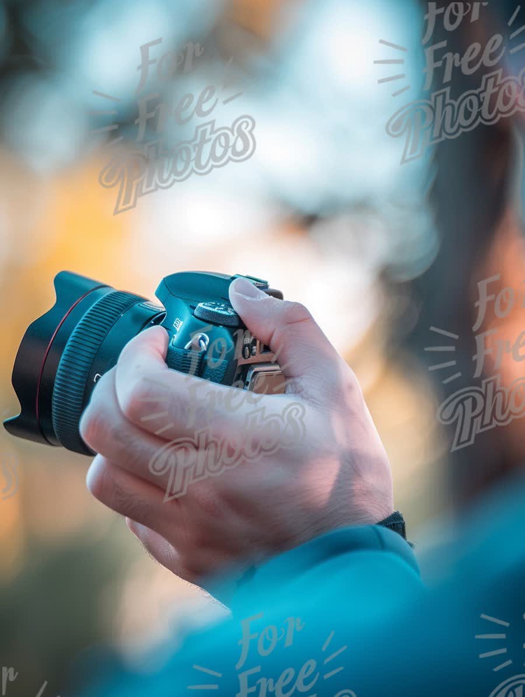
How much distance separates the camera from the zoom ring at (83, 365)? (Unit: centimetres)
45

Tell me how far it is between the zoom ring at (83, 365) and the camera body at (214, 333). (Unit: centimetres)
7

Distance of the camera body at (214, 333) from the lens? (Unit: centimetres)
41

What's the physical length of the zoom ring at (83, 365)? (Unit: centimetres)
7

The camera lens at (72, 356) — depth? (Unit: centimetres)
45

